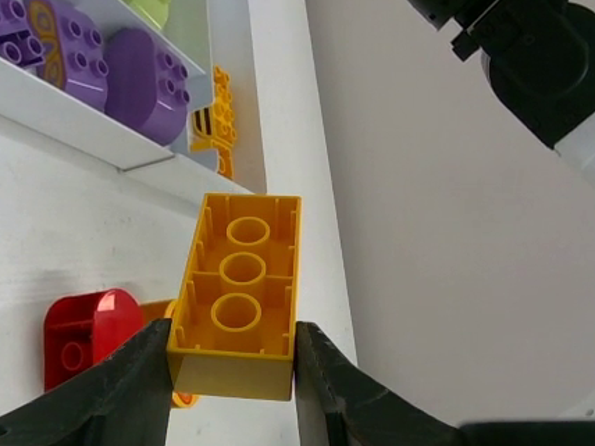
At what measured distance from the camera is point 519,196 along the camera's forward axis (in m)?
0.771

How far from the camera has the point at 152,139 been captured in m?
0.325

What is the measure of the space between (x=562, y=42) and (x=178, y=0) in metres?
0.262

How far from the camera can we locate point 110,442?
3.03 inches

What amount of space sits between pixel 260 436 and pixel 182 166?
248 mm

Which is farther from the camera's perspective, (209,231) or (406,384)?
(406,384)

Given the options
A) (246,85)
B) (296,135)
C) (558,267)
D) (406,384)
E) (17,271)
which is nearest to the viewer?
(17,271)

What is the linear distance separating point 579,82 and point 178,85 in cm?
21.8

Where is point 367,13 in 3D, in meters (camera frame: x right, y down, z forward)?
(0.106, -0.320, 0.871)

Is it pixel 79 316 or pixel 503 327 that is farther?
pixel 503 327

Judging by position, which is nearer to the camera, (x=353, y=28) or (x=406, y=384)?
(x=406, y=384)

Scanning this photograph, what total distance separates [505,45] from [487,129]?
0.532 m

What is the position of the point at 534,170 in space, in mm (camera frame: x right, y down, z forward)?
(322, -70, 769)

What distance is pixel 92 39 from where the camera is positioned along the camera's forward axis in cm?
28.7

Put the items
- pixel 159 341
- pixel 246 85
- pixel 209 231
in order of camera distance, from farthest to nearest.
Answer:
1. pixel 246 85
2. pixel 209 231
3. pixel 159 341

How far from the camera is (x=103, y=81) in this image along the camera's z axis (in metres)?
0.294

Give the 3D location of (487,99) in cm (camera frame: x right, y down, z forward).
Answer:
(26.6, -17.2, 80.0)

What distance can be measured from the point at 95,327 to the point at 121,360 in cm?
14.7

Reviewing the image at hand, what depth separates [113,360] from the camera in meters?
0.106

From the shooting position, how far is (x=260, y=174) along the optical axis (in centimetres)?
44.3

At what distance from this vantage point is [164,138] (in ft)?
1.079

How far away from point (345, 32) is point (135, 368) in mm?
850

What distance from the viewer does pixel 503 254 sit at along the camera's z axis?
2.528ft
